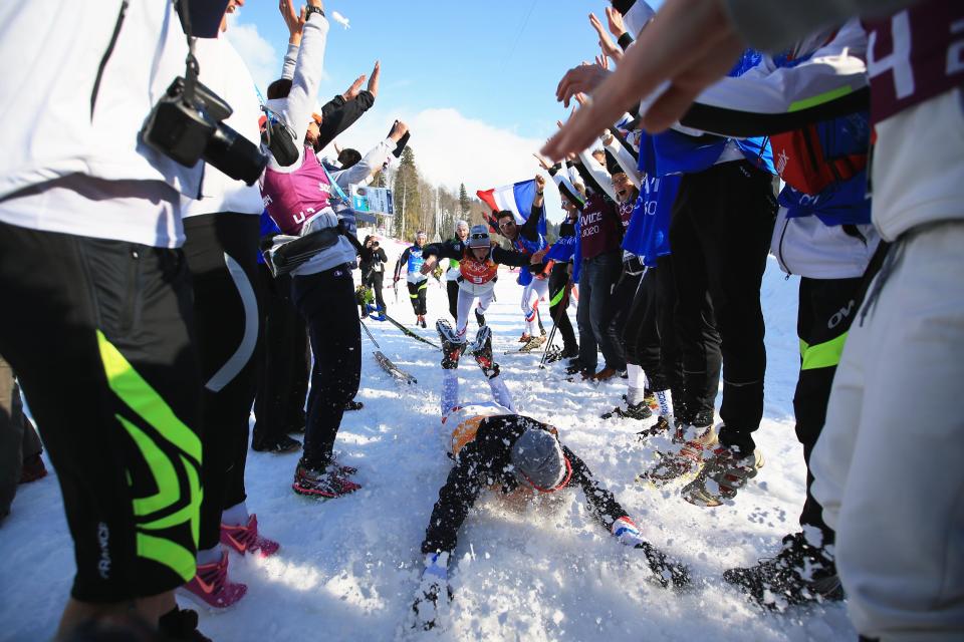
Q: For this image, determine the depth of the red sneaker seen at (214, 586). Report lengths in m. Number only.
A: 1.21
Q: What distance is the winter glove seen at (433, 592) from the camera at in m? Number only.
A: 1.26
